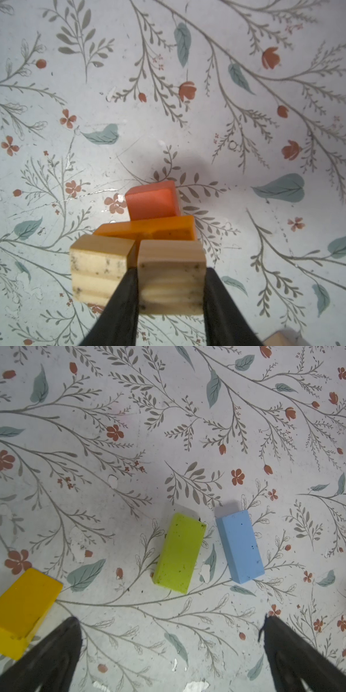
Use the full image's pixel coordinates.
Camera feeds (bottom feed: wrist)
**Question:** fingers to the green block seen at <179, 552> how far
Options: 4.8 in | 3.0 in
**Answer:** 3.0 in

**Question:** Which way should the end effector shift to line up with the yellow block seen at <18, 611>, left or right?
Options: right | left
**Answer:** left

**Question:** How far to go forward till I'm level with the yellow block seen at <18, 611>?
Options: 1.2 in | 2.6 in
**Answer:** 1.2 in

**Question:** Tell me whether the blue block seen at <240, 545> sits left of the fingers.
Options: Yes | No
**Answer:** No

**Question:** How far does the hand have to reach forward to get level with the blue block seen at <240, 545>?
Options: 1.9 in | 0.6 in | 1.0 in | 3.5 in
**Answer:** 3.5 in

